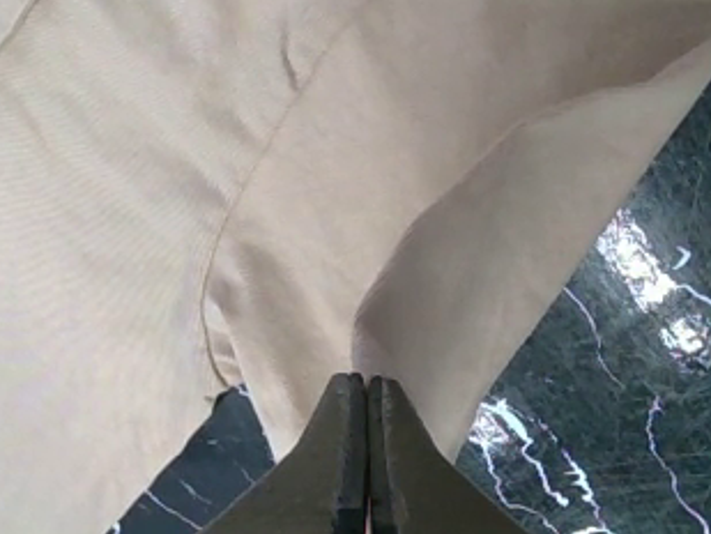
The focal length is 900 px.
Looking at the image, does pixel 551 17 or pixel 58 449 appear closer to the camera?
pixel 551 17

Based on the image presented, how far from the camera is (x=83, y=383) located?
1.098 ft

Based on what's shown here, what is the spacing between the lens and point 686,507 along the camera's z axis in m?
0.253

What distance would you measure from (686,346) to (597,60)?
0.078 m

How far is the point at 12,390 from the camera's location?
35.7 centimetres

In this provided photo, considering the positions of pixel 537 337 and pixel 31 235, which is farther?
pixel 31 235

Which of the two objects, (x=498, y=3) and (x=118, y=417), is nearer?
(x=498, y=3)

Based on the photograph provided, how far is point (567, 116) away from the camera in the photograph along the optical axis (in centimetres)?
19.1

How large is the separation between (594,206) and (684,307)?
0.158 ft

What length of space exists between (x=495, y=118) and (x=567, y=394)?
0.083 m

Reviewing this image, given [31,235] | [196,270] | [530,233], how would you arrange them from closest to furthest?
[530,233] < [196,270] < [31,235]

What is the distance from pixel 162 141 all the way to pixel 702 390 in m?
0.164

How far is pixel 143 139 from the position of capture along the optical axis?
26.4 cm

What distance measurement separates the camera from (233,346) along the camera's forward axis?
0.923 ft

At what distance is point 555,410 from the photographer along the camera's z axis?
25.4 centimetres

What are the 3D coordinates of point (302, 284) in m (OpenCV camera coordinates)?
(-0.016, 0.005, 0.268)

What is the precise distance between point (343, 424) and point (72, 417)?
258 mm

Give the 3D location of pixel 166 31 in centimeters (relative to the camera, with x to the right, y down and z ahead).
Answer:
(-5.0, -6.2, 24.0)

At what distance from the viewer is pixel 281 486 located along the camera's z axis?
0.097m

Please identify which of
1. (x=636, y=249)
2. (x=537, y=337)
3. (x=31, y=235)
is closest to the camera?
(x=636, y=249)

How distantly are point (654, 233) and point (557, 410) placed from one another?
6.4cm

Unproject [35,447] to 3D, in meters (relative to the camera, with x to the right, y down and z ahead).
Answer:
(-0.131, 0.074, 0.371)

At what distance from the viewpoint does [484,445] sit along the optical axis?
272 millimetres
